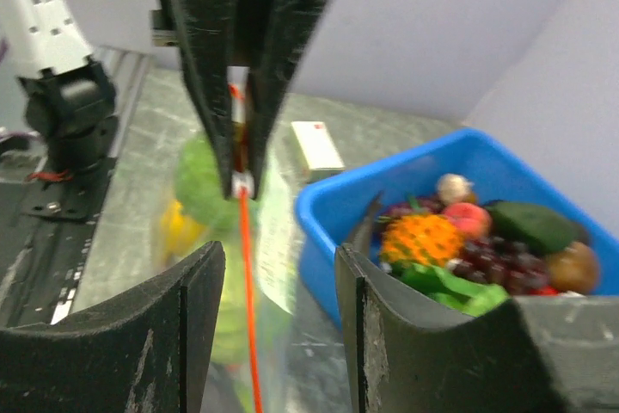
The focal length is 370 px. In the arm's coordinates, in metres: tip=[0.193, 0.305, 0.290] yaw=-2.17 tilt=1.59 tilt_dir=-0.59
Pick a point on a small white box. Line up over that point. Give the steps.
Small white box: pixel (322, 163)
Going straight down, the gripper lands at: (240, 337)
Offset right in the picture: about 0.120 m
Offset up in the picture: about 0.349 m
Picture right, in the arm's axes = (cos(yaw), sin(yaw)) = (cos(-2.17), sin(-2.17)) = (-0.564, -0.826)
Picture up, in the arm's axes = (-sin(yaw), cos(yaw)) = (0.826, -0.564)
Move = offset right * picture right + offset up * picture up = 0.120 * (-0.564, -0.826) + 0.349 * (0.826, -0.564) = (0.221, -0.296) m
Goal = tip + move = (0.193, 0.305) + (0.221, -0.296) = (0.414, 0.009) m
Distance to move = sqrt(0.221^2 + (-0.296)^2) = 0.369 m
Already lined up (within 0.02 m)? 0.369 >= 0.02, so no
